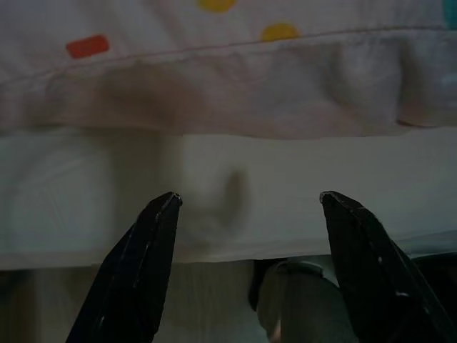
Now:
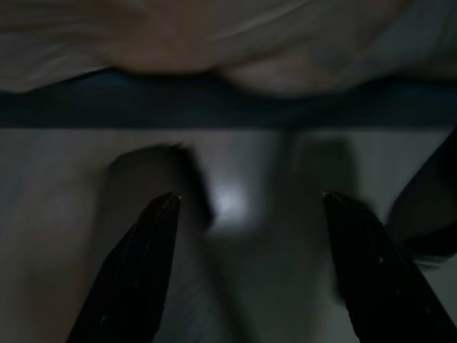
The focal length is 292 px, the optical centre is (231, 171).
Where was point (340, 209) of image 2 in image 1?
on the gripper
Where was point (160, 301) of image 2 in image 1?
on the gripper
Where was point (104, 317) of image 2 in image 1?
on the gripper
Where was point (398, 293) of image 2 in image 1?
on the gripper
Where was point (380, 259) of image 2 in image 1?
on the gripper
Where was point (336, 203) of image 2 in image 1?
on the gripper
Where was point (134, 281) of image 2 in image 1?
on the gripper
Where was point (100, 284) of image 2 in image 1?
on the gripper
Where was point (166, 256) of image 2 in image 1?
on the gripper
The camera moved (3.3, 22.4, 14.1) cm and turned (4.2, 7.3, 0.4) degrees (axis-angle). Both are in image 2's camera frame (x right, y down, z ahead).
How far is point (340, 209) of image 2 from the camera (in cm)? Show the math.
Match in image 1: it moves with the camera, so can't triangulate
Depth ≈ 9.7 cm
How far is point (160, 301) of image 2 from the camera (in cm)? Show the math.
Match in image 1: it moves with the camera, so can't triangulate
Depth ≈ 8.6 cm
